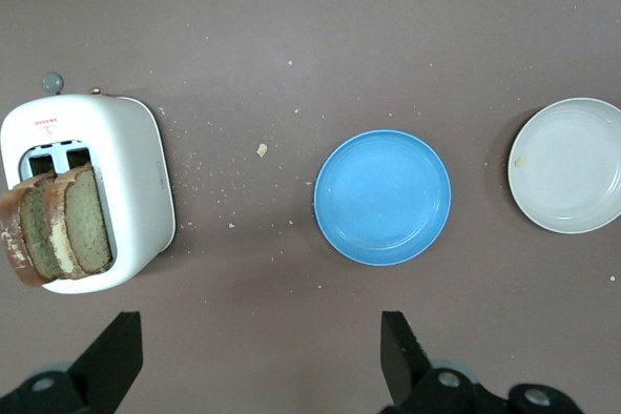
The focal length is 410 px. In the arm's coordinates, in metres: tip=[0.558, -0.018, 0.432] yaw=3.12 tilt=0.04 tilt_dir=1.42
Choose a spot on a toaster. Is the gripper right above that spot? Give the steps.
Toaster: at (59, 132)
Spot straight below the gripper: (283, 169)
Offset right in the image ~ -0.235 m
Offset up in the image ~ 0.067 m
Image right, in the arm's axes = (cos(yaw), sin(yaw)) = (cos(3.12), sin(3.12)) = (-1.000, 0.022)
Image up, in the arm's axes = (-sin(yaw), cos(yaw)) = (-0.022, -1.000)
Move = offset right * image right + offset up * image up = -0.235 * (-1.000, 0.022) + 0.067 * (-0.022, -1.000) = (0.234, -0.072) m
New position = tip + move = (0.558, -0.018) + (0.234, -0.072) = (0.792, -0.090) m
Length of the move = sqrt(0.234**2 + (-0.072)**2) = 0.245 m
Lined up (within 0.02 m)? 0.245 >= 0.02, so no
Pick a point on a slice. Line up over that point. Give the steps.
Slice: at (24, 232)
Spot straight below the gripper: (283, 169)
Offset right in the image ~ -0.237 m
Offset up in the image ~ -0.022 m
Image right, in the arm's axes = (cos(yaw), sin(yaw)) = (cos(3.12), sin(3.12)) = (-1.000, 0.022)
Image up, in the arm's axes = (-sin(yaw), cos(yaw)) = (-0.022, -1.000)
Move = offset right * image right + offset up * image up = -0.237 * (-1.000, 0.022) + (-0.022) * (-0.022, -1.000) = (0.237, 0.017) m
New position = tip + move = (0.558, -0.018) + (0.237, 0.017) = (0.795, -0.001) m
Length of the move = sqrt(0.237**2 + 0.017**2) = 0.238 m
Lined up before the move (within 0.02 m)? 0.238 >= 0.02, so no
